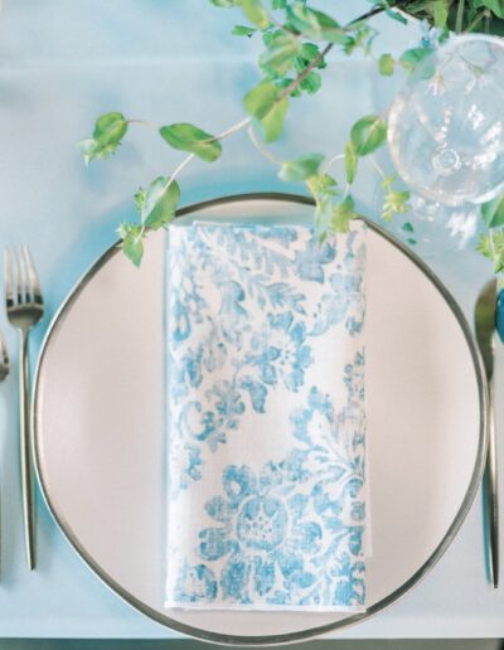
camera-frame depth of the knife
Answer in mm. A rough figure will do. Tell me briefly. The camera depth at the knife is 938 mm.
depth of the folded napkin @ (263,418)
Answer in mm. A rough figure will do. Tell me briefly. The camera depth at the folded napkin @ (263,418) is 911 mm.
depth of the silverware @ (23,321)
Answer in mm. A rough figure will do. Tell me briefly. The camera depth at the silverware @ (23,321) is 944 mm.
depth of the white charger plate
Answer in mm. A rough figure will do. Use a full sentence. The camera depth at the white charger plate is 925 mm.
